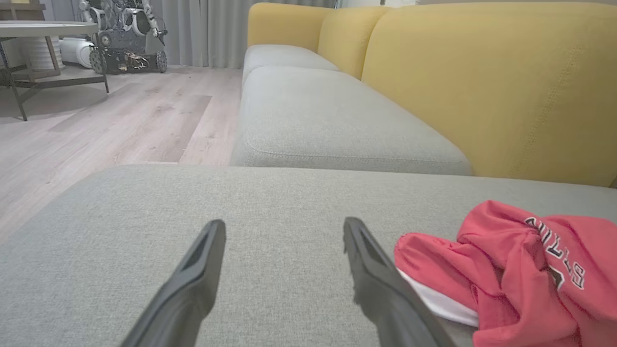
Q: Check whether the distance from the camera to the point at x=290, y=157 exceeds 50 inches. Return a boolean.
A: false
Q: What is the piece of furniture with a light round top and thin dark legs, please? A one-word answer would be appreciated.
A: Table
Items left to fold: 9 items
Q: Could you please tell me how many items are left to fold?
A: 9 items
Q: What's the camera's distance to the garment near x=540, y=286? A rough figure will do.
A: I'd estimate 8 inches.
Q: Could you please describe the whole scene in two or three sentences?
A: The view looks along a sofa with light grey seats and a yellow backrest, with a crumpled red piece of fabric with lettering lying on the right and two dark gripper fingers reaching in from the bottom. Beyond the sofa is a pale wood-look floor with a round-topped table on the left. Grey curtains and some wheeled robotic equipment are in the background.
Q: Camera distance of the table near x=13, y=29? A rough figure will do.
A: It's roughly 54 inches from the lens.
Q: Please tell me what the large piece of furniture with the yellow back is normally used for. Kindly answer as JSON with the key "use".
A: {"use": "sitting or lounging"}
